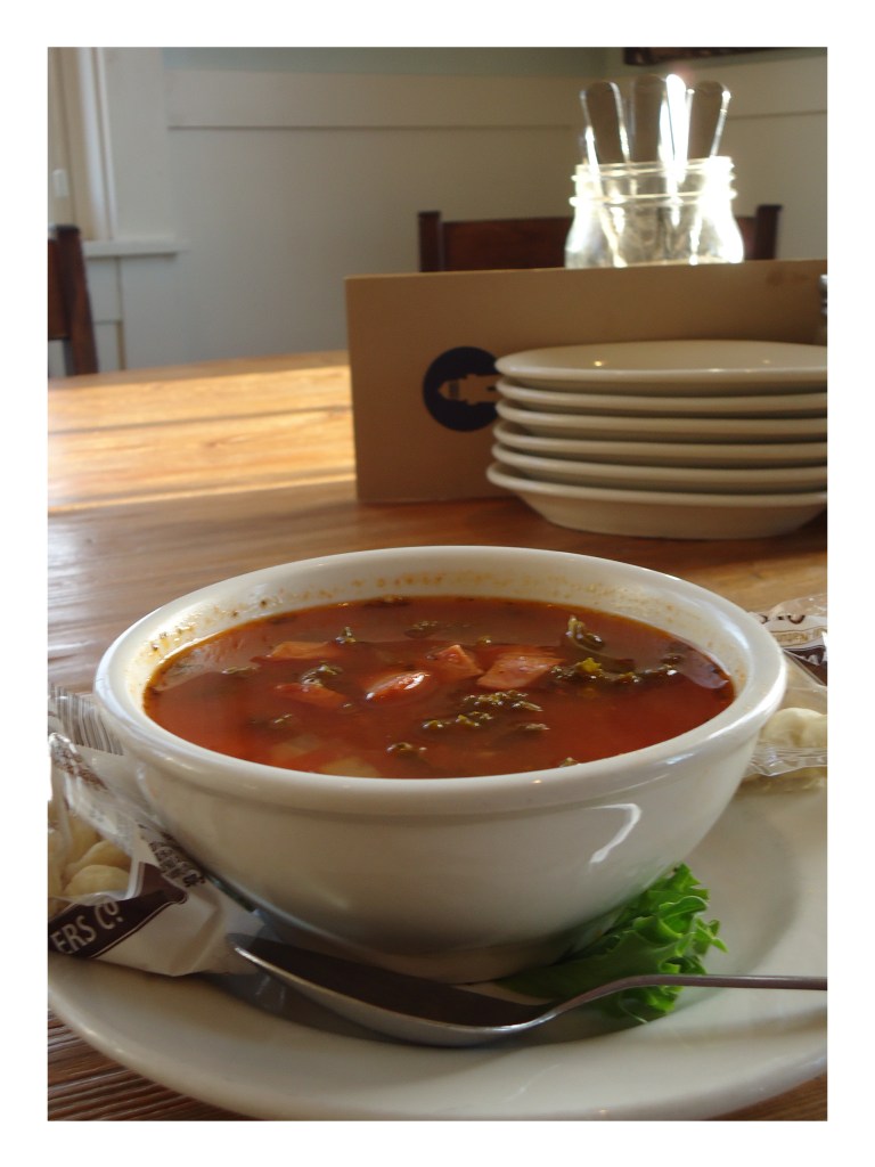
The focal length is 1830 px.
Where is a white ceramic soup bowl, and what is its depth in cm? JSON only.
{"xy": [446, 831], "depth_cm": 34.6}
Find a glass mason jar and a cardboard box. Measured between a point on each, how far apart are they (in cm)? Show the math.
Glass mason jar: at (653, 213), depth: about 85.4 cm
Cardboard box: at (522, 311), depth: about 77.8 cm
Offset across the image: about 8.7 cm
Depth offset = 85.4 - 77.8 = 7.6 cm
Total distance = sqrt(offset across the image^2 + depth offset^2) = sqrt(8.7^2 + 7.6^2) = 11.6 cm
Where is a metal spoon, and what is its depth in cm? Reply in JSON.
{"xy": [448, 1002], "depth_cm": 36.2}
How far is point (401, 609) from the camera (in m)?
0.478
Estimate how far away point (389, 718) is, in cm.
41.1
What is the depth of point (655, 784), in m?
0.356
